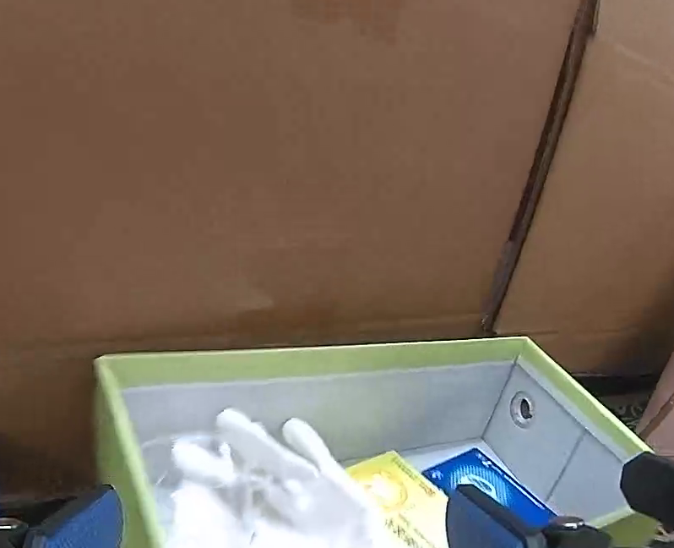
### Which one is closer up, point column 524, row 74 or point column 368, row 501?
That's point column 368, row 501.

### Which one is closer up, point column 381, row 364 or point column 250, row 500?
That's point column 250, row 500.

### Which one is closer up, point column 626, row 324 or point column 30, row 191?
That's point column 30, row 191.

